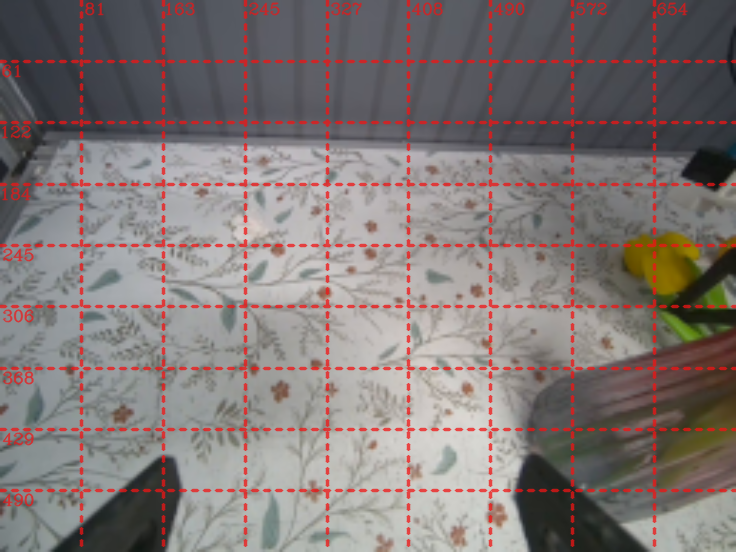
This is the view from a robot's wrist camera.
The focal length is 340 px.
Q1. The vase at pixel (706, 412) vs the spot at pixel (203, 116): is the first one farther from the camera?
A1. no

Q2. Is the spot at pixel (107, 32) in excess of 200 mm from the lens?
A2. yes

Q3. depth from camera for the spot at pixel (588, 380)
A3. 269 mm

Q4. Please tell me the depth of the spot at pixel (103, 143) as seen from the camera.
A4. 431 mm

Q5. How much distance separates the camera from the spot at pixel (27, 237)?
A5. 343 mm

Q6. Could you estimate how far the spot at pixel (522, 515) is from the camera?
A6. 95 mm

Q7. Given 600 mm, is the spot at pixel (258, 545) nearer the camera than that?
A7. yes

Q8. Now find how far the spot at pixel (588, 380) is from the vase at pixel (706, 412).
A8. 78 mm

